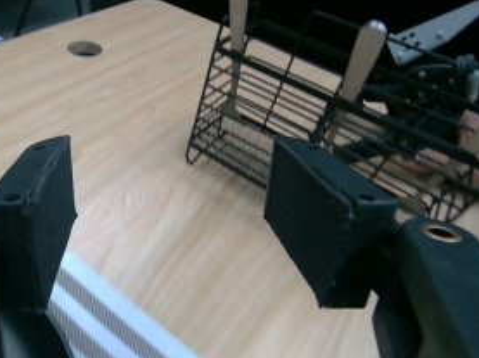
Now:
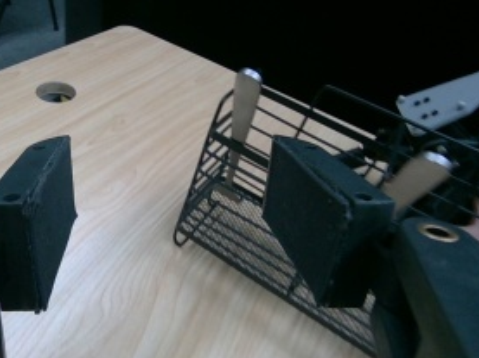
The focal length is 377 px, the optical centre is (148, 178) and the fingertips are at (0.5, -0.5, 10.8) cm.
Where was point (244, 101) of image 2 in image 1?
[237, 5]
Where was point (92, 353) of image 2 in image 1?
[116, 232]
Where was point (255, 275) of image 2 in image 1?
[261, 182]
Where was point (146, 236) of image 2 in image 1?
[162, 155]
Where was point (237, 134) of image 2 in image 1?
[236, 42]
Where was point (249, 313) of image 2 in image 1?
[250, 214]
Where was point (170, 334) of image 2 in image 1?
[181, 224]
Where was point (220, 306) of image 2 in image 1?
[224, 208]
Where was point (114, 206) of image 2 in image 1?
[136, 134]
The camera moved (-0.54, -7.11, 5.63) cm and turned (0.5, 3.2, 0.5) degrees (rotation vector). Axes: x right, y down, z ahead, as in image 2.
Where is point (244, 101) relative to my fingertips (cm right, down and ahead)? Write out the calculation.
Match in image 1: (237, 5)
Lens distortion: small
Corrected for the turn = (237, 5) rotated by (-0.5, -3.2, -0.5) degrees = (213, 10)
Disparity in y = 10 - 101 = -91 px
Pixels from centre = 10 - 178 = -168 px
Depth = (focal length * move down - pixels from centre * move ahead) / disparity = (377 * (-7.11) - (-168) * 5.63) / (-91) = (-2680.47 - (-945.84)) / (-91) = -1734.63 / (-91) = 19.1 cm
Right of the camera = (x - centre x) * depth / focal length = (244 - 148) * 19.1 / 377 = 4.9 cm
Down from the camera = (y - centre y) * depth / focal length = (101 - 178) * 19.1 / 377 = -3.9 cm
From the fingertips = (right, down, depth) - fingertips = (4.9, -3.9, 19.1) - (0.5, -0.5, 10.8) = (4.4, -3.4, 8.3) cm
Between the fingers? no
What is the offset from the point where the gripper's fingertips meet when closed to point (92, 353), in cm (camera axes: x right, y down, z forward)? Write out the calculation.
Match in image 1: (116, 232)
Lens distortion: small
Corrected for the turn = (116, 232) rotated by (-0.5, -3.2, -0.5) degrees = (95, 236)
Disparity in y = 236 - 353 = -117 px
Pixels from centre = 236 - 178 = 58 px
Depth = (focal length * move down - pixels from centre * move ahead) / disparity = (377 * (-7.11) - 58 * 5.63) / (-117) = (-2680.47 - 326.54) / (-117) = -3007.01 / (-117) = 25.7 cm
Right of the camera = (x - centre x) * depth / focal length = (92 - 148) * 25.7 / 377 = -3.8 cm
Down from the camera = (y - centre y) * depth / focal length = (353 - 178) * 25.7 / 377 = 11.9 cm
From the fingertips = (right, down, depth) - fingertips = (-3.8, 11.9, 25.7) - (0.5, -0.5, 10.8) = (-4.3, 12.4, 14.9) cm
Between the fingers? no
